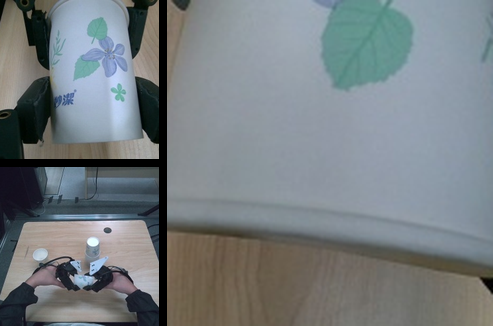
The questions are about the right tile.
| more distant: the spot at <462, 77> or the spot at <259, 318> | the spot at <259, 318> |
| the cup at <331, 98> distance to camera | 5 cm |
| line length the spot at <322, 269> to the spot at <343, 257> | 1 cm |
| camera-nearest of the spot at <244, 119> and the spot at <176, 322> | the spot at <244, 119> |
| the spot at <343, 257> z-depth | 17 cm |
